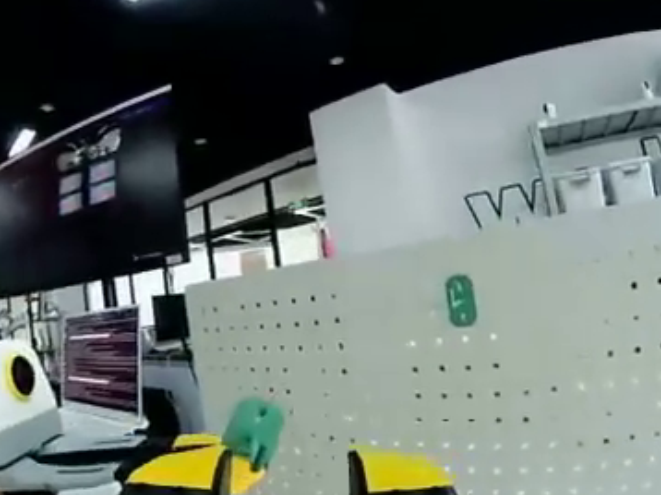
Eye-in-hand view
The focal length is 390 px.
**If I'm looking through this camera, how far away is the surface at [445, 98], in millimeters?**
2779mm

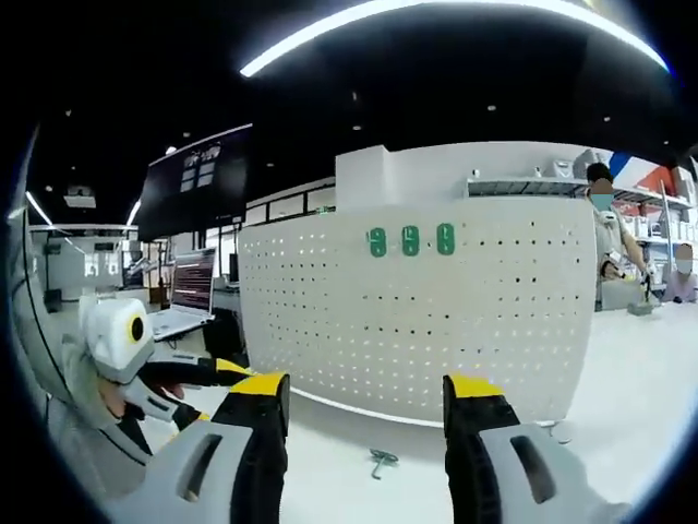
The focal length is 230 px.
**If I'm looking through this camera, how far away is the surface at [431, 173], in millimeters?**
2643mm

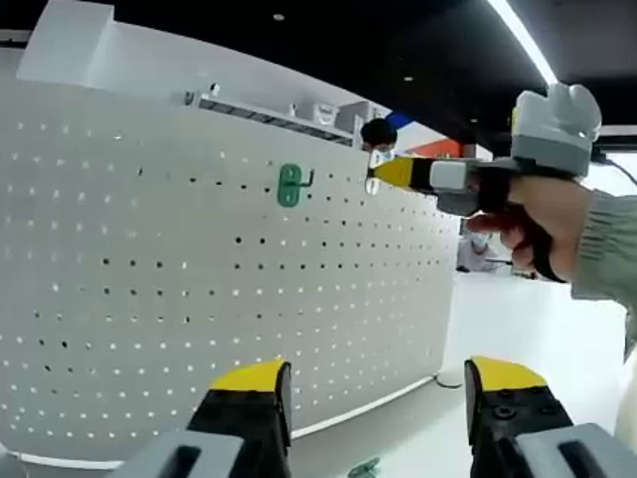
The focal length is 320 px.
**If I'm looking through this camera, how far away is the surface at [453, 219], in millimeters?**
509mm

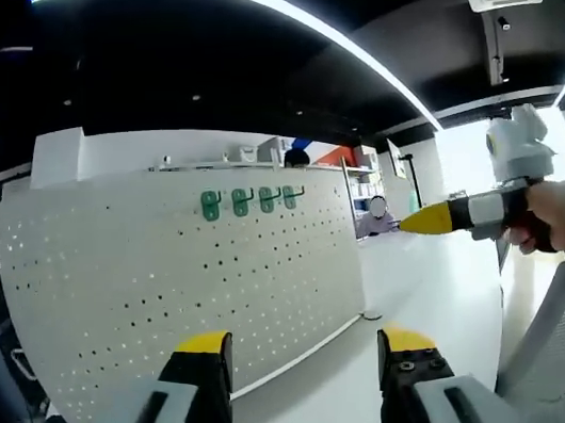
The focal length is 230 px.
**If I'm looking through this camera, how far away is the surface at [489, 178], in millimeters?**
3453mm

